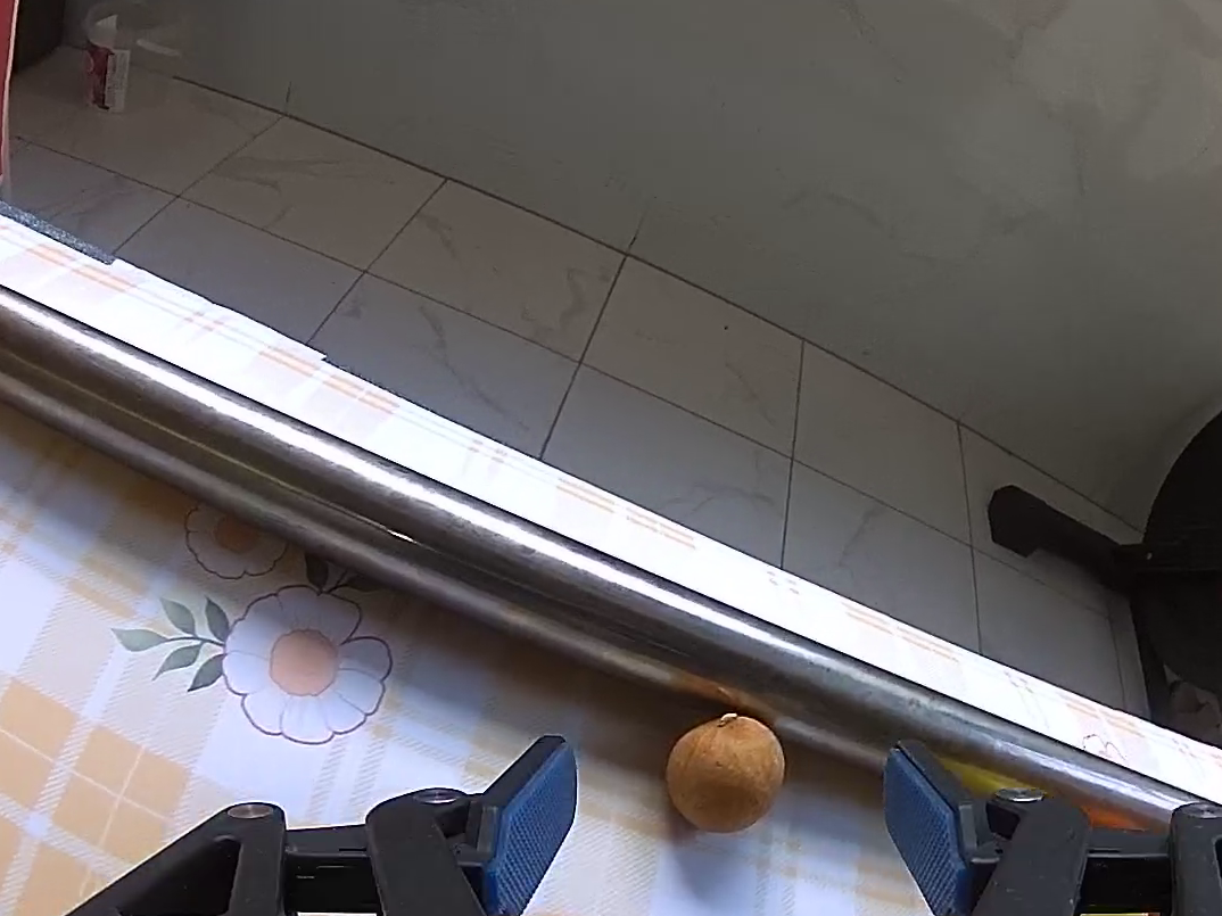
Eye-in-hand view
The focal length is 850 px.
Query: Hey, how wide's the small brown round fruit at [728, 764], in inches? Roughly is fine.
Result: about 1 inch
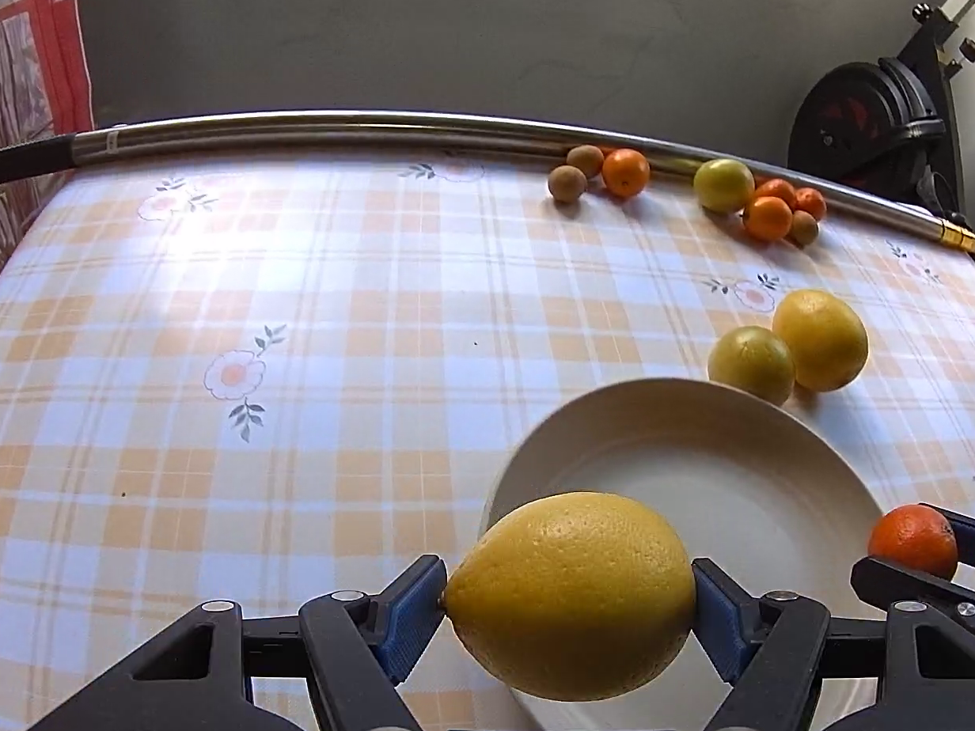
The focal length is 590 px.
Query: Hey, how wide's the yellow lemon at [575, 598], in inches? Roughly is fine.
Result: about 2 inches
